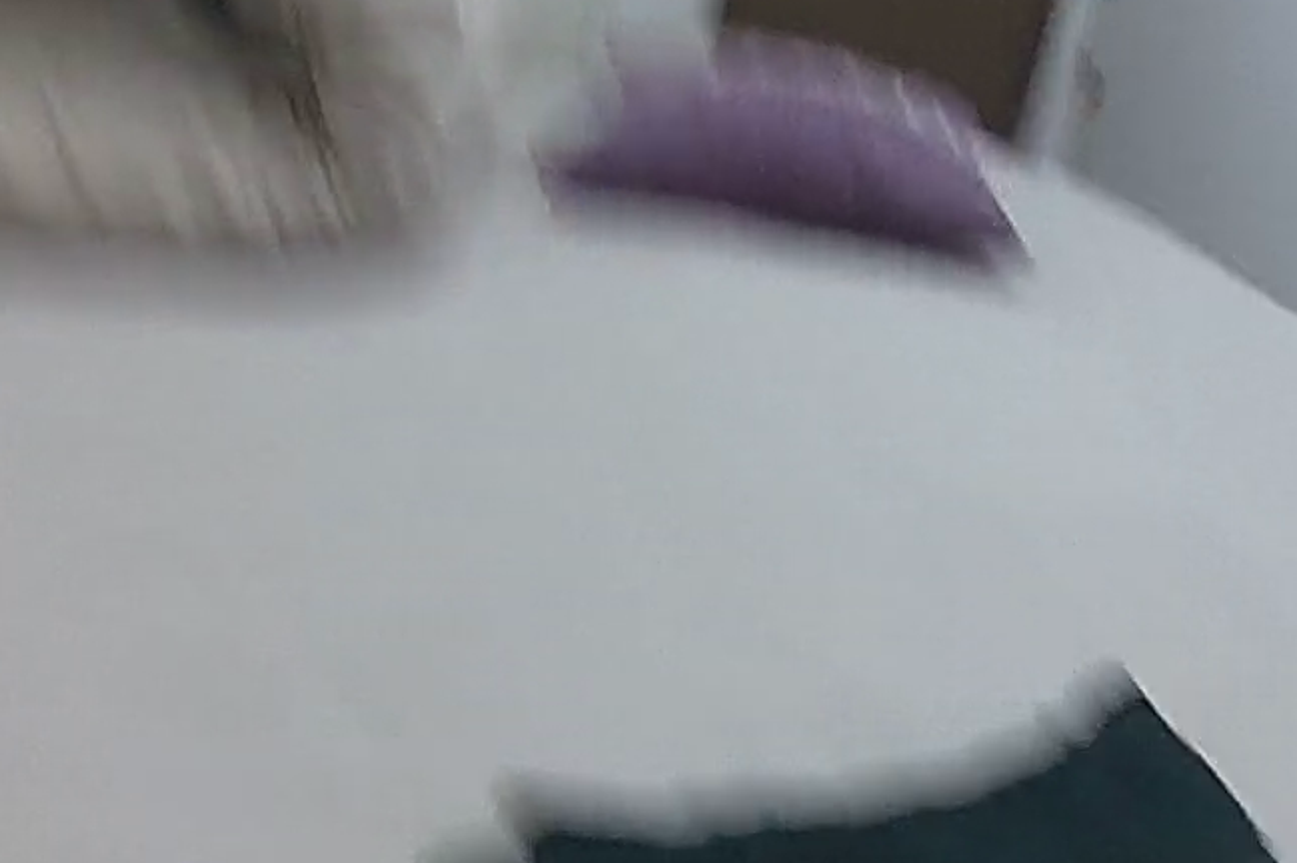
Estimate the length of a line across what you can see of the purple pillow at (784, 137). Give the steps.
Physical size ≈ 38.4 cm
Opposite edges: (575, 100), (992, 174)
Apparent size = √((992 − 575)² + (174 − 100)²) = 424 px
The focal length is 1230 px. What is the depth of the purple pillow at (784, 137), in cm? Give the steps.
Depth = focal length × physical size ÷ apparent size = 1230 × 38.4 ÷ 424 = 111.4 cm
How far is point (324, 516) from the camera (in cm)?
49.5
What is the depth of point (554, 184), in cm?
105.2
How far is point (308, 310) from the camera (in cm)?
70.2
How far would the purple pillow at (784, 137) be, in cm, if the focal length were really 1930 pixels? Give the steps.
Depth = focal length × physical size ÷ apparent size = 1930 × 38.4 ÷ 424 = 174.8 cm
